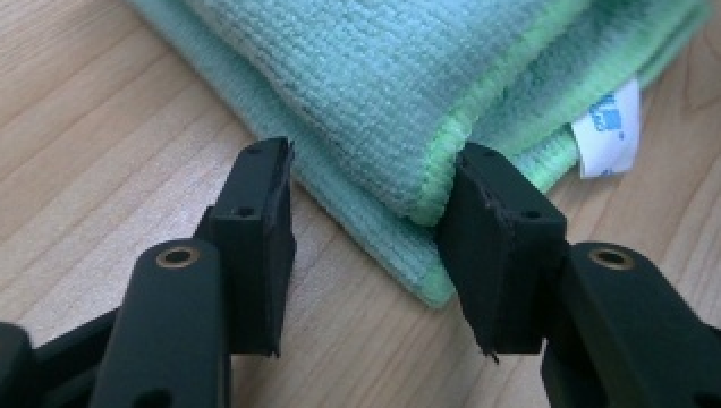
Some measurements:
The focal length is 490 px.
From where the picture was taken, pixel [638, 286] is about 66 millimetres away.
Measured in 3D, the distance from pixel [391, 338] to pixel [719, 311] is 82 millimetres.
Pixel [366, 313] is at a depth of 106 millimetres.
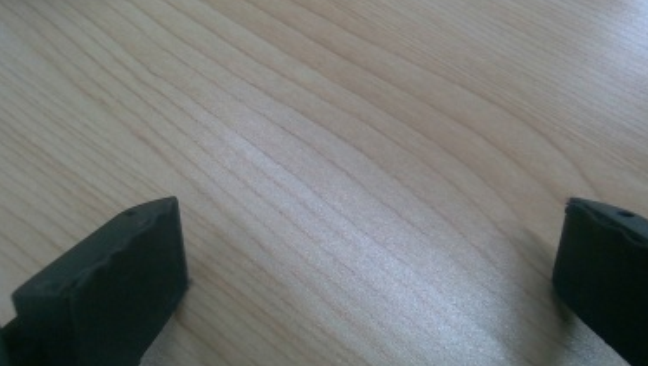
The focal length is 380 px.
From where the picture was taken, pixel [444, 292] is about 95 millimetres away.
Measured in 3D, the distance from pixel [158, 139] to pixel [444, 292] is 95 millimetres.
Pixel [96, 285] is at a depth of 57 millimetres.
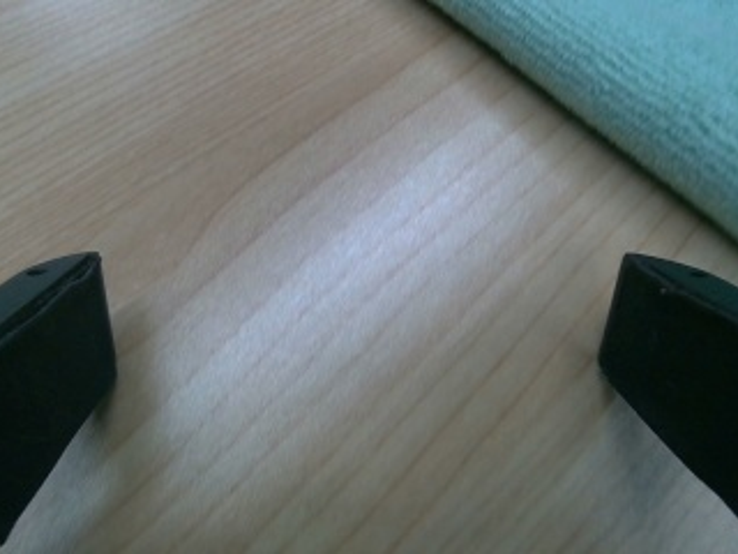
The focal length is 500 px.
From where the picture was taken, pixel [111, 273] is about 99 millimetres away.
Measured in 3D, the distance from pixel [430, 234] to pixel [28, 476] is 83 millimetres.
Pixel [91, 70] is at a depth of 118 millimetres.
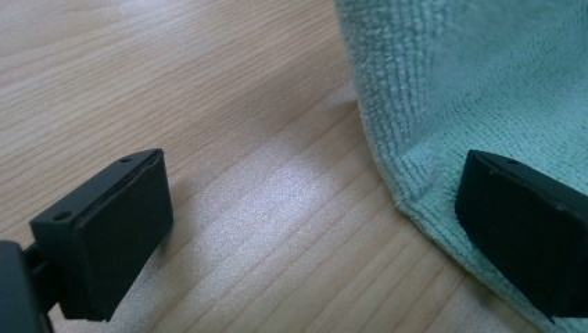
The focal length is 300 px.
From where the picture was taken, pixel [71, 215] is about 56 millimetres away.
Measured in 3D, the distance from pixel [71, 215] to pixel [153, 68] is 82 millimetres.
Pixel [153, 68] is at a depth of 120 millimetres.
